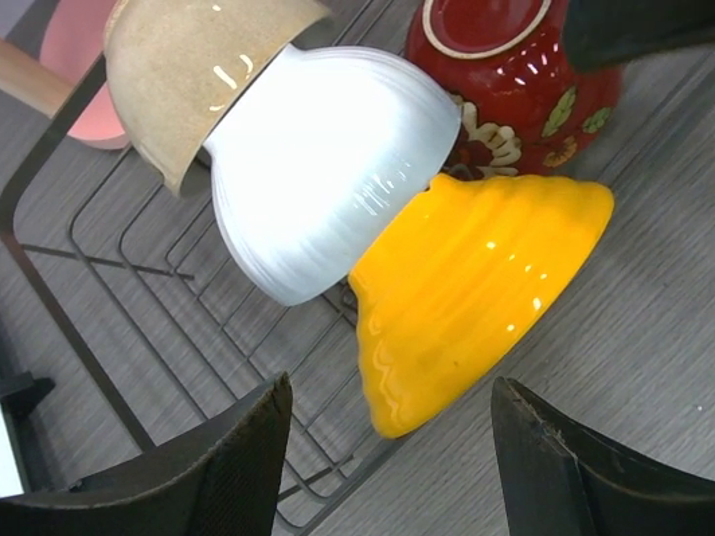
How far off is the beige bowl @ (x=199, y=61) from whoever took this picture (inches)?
~7.9 in
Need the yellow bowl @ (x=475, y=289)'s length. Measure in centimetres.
~9.8 cm
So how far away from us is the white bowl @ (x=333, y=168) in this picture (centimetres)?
~18.2 cm
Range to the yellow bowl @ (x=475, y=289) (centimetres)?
~16.7 cm
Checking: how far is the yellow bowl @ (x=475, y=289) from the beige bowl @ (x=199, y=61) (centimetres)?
~14.0 cm
